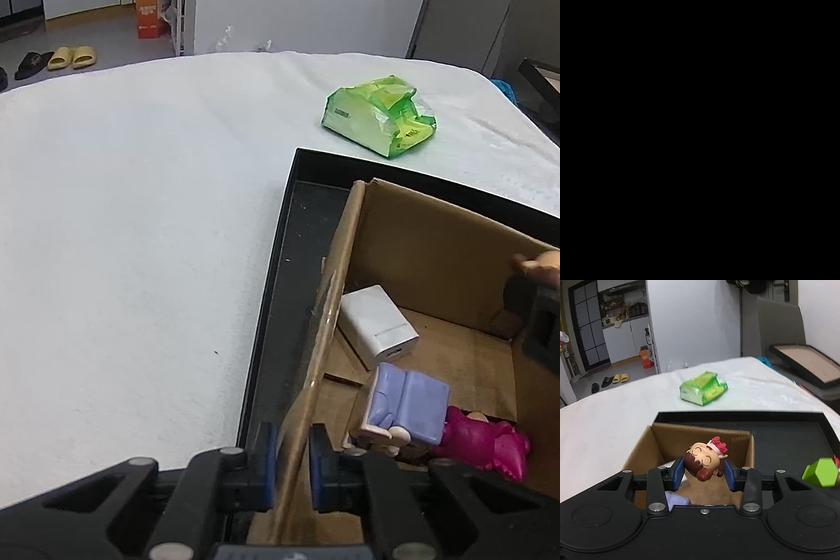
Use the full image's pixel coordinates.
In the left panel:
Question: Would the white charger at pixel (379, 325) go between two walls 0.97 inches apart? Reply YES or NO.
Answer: NO

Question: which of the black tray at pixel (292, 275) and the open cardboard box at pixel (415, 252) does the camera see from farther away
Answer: black tray

